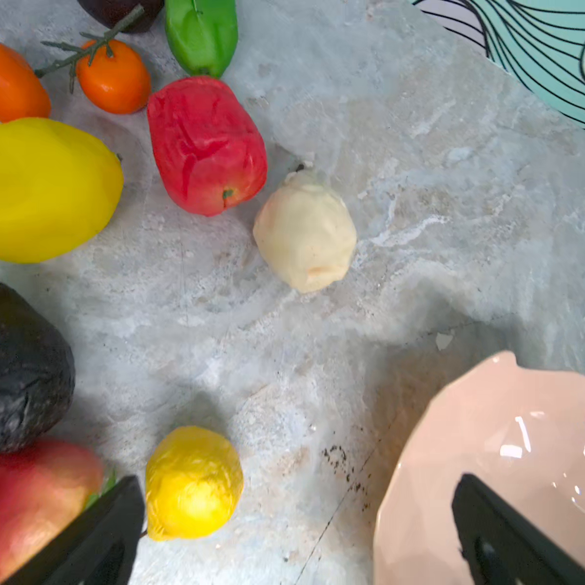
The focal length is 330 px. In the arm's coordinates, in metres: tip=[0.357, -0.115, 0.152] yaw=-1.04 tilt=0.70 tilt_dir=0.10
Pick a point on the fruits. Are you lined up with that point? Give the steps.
Fruits: at (206, 146)
Spot straight below the gripper: (225, 414)
Error right in the image ≈ -0.024 m
Error up in the image ≈ 0.145 m
Image right, in the arm's axes = (cos(yaw), sin(yaw)) = (cos(-1.04), sin(-1.04)) = (0.506, -0.862)
Image up, in the arm's axes = (-sin(yaw), cos(yaw)) = (0.862, 0.506)
Move = error right * image right + error up * image up = -0.024 * (0.506, -0.862) + 0.145 * (0.862, 0.506) = (0.113, 0.094) m
Target = tip + move = (0.357, -0.115) + (0.113, 0.094) = (0.470, -0.021) m
Distance to move = sqrt(0.113^2 + 0.094^2) = 0.147 m
Lined up (within 0.02 m)? 0.147 >= 0.02, so no
